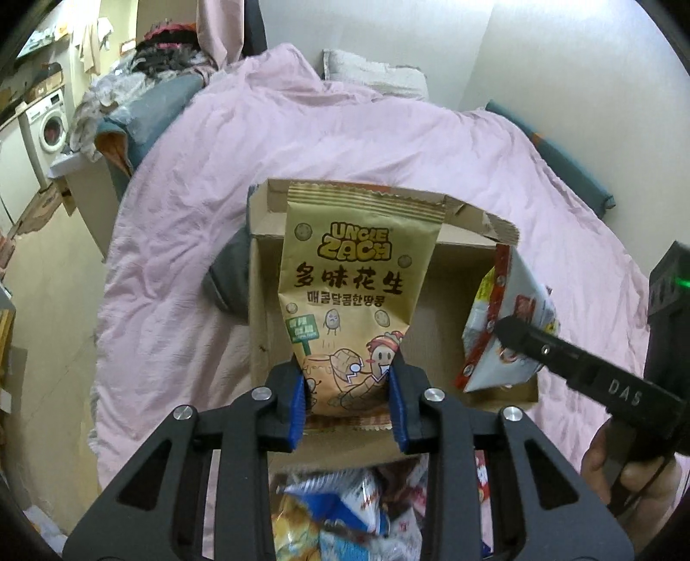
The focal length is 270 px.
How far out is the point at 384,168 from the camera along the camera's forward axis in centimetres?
56.0

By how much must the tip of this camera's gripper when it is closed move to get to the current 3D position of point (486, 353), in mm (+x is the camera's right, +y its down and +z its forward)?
(89, 14, 17)

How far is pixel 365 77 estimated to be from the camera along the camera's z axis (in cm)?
110.3

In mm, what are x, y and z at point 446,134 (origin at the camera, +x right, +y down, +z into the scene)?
(357, -511, 808)

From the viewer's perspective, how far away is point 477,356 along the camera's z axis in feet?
0.494

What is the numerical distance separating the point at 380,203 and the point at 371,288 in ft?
0.106

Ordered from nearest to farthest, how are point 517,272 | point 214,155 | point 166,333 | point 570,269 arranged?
1. point 517,272
2. point 166,333
3. point 214,155
4. point 570,269

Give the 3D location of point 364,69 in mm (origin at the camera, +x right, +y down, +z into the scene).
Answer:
(97, -1122, 1113)

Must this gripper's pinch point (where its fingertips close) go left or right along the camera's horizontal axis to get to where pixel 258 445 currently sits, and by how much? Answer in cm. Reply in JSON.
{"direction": "left", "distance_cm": 2.3}

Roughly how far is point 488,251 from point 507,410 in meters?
0.233

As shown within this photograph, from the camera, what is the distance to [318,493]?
15.2 cm

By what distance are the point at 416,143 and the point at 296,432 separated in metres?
0.806

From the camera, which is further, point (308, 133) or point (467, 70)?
point (467, 70)

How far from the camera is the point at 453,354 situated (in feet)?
1.017

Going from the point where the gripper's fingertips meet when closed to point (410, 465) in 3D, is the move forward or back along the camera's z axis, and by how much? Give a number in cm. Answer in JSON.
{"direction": "forward", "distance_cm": 6.9}

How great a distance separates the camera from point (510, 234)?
27.8cm

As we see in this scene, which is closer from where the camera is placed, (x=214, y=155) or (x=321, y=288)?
(x=321, y=288)

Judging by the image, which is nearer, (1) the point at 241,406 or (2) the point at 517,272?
(1) the point at 241,406

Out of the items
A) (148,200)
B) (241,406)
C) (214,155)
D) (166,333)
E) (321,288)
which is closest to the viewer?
(241,406)

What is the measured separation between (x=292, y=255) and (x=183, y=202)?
362mm

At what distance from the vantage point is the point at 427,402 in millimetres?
73

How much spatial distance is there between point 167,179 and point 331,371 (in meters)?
0.409

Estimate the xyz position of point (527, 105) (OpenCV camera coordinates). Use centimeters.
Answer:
(98.2, -93.0, 96.5)

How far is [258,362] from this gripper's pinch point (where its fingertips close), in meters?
0.085

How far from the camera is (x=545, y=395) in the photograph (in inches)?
11.56

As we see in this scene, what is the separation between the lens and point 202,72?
0.512 metres

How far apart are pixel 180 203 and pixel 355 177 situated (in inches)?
13.58
